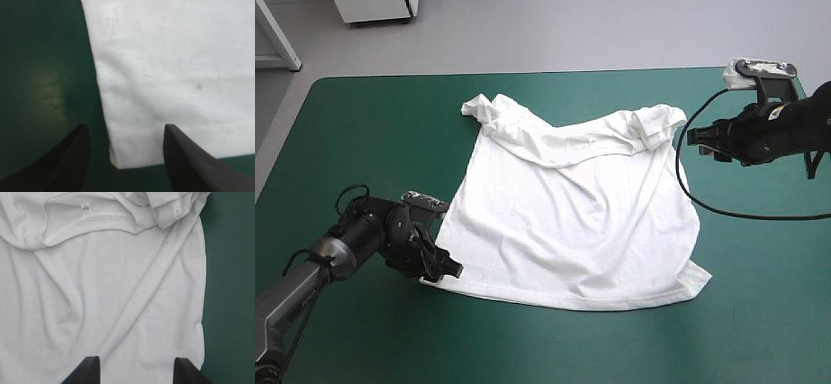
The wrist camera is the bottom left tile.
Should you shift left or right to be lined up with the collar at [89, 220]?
Left.
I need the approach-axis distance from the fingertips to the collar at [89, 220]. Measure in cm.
Approx. 32.9 cm.
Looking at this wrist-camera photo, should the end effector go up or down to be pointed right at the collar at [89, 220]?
Up.
